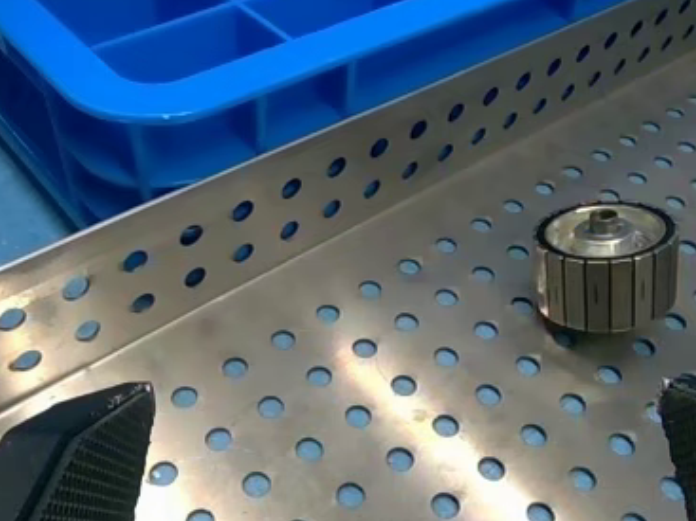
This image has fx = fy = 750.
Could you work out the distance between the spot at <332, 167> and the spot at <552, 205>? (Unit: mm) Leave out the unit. 83
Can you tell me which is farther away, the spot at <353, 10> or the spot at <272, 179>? spot at <353, 10>
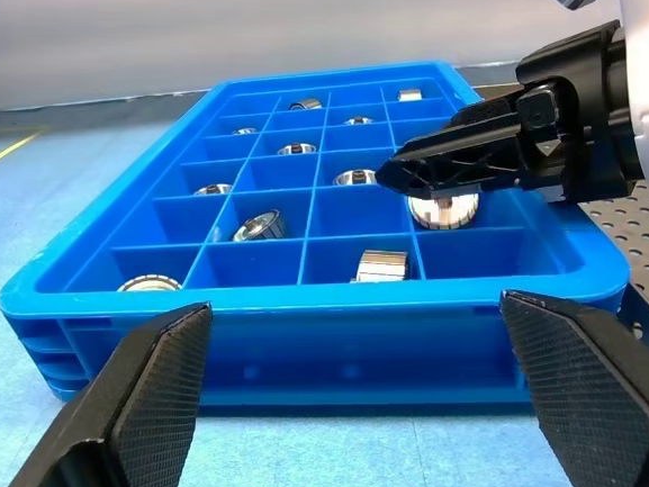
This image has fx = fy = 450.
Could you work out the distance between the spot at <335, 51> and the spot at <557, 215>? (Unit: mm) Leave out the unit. 506
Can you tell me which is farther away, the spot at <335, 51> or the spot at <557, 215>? spot at <335, 51>
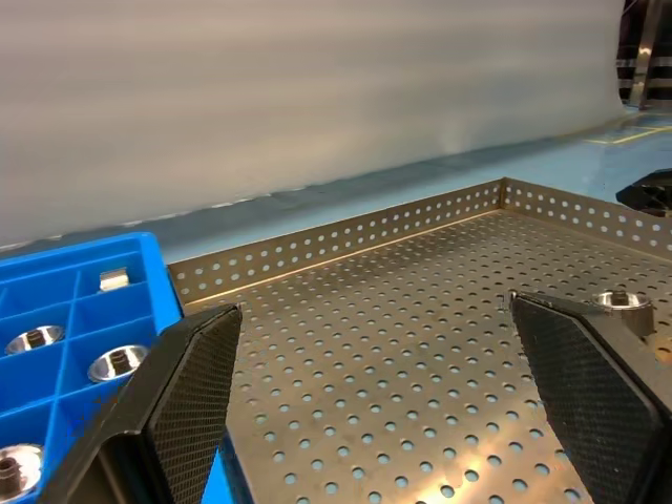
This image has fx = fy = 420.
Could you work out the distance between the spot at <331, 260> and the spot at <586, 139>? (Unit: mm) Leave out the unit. 685
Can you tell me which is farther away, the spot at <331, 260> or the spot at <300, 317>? spot at <331, 260>
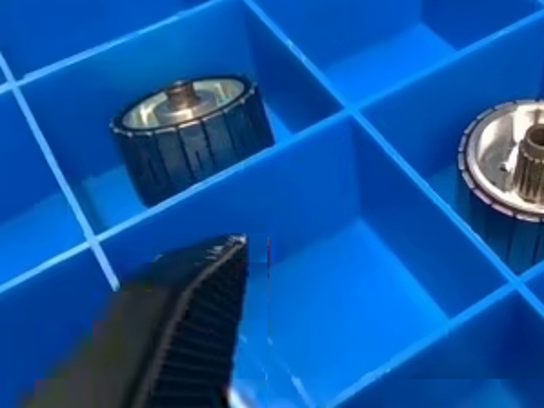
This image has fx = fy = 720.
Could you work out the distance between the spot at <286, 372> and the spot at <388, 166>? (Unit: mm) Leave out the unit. 49
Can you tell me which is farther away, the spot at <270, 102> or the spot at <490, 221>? spot at <270, 102>
